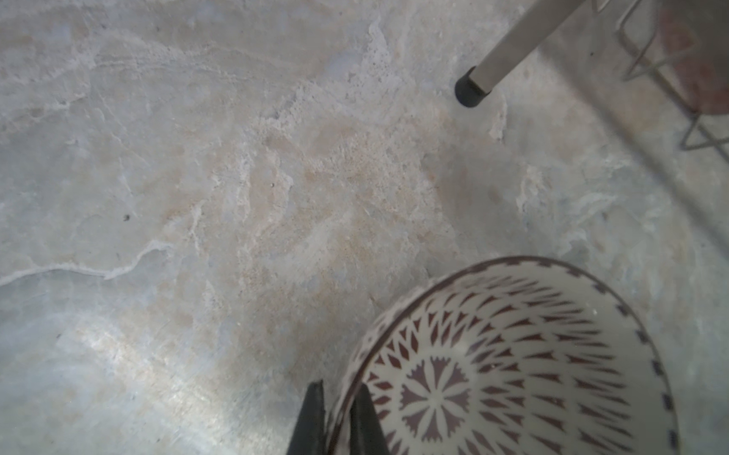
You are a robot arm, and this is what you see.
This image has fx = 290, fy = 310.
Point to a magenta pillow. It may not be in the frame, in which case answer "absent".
absent
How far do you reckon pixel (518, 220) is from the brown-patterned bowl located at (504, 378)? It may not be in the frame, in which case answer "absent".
I'd say 7.5 cm.
